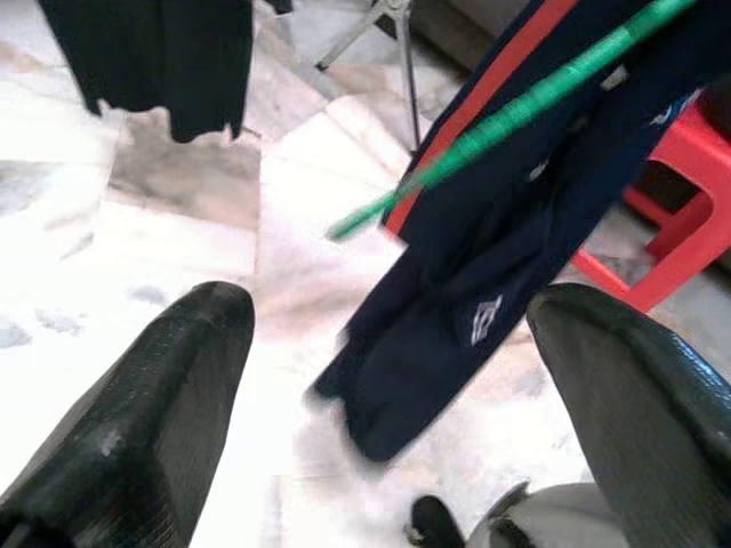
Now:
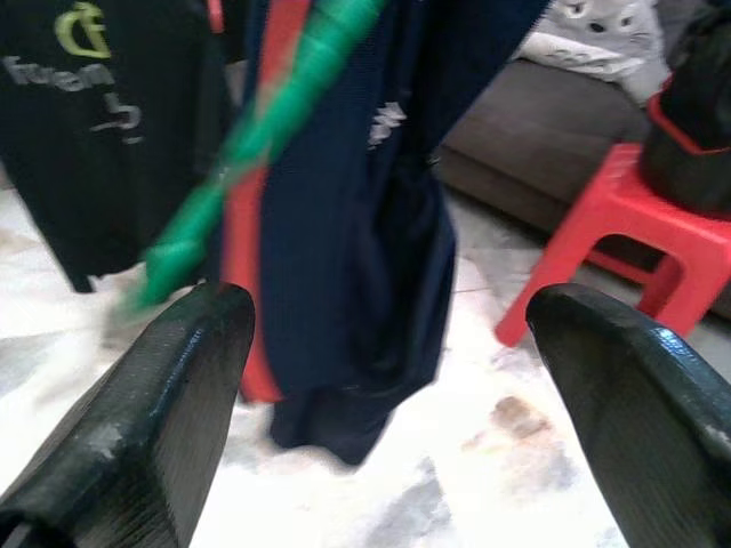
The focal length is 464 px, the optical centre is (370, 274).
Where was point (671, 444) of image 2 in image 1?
on the gripper
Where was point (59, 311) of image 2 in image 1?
[69, 143]
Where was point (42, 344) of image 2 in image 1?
[46, 172]
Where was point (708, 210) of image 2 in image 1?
out of view
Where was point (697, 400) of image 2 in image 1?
on the gripper
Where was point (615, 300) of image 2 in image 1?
on the gripper
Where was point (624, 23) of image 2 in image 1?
out of view
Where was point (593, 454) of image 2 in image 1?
on the gripper
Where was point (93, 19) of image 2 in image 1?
out of view
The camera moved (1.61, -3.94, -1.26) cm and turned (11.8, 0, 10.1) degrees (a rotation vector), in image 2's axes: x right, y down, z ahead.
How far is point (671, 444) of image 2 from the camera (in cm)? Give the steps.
Match in image 1: it moves with the camera, so can't triangulate
Depth by eye ≈ 6.1 cm
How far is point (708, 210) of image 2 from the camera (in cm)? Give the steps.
Match in image 1: out of view, so can't triangulate
Depth by eye ≈ 83.0 cm
